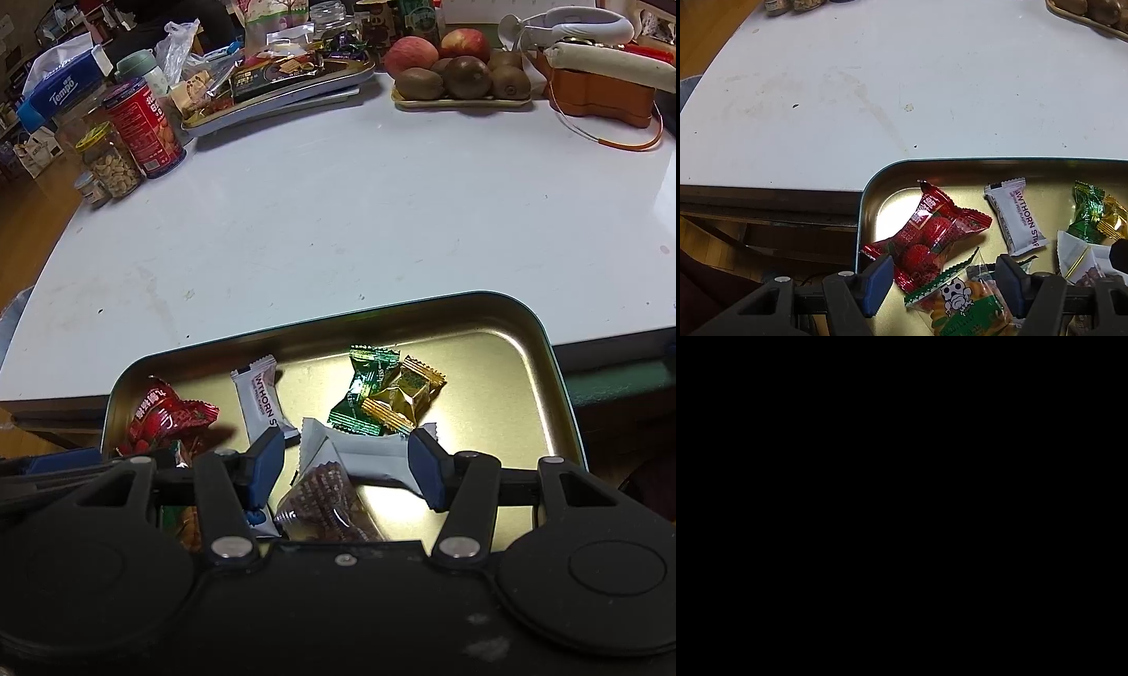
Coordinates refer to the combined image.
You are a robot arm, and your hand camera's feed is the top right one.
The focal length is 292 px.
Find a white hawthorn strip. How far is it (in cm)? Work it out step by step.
Pixel: (1018, 217)
Edge pixels: (1002, 182), (1028, 251)
Span in the image = √((1028 − 1002)² + (251 − 182)²) = 74 px
Actual span ≈ 6.2 cm
Distance = focal length × actual span / span in the image = 292 × 6.2 / 74 = 24.5 cm
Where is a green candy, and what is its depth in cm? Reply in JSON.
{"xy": [1086, 217], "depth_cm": 23.3}
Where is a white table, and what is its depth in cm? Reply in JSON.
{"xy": [924, 74], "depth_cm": 32.7}
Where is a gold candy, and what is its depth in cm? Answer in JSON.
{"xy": [1113, 217], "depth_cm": 22.6}
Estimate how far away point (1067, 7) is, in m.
0.413
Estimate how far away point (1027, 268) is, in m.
0.225
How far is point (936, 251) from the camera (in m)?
0.194
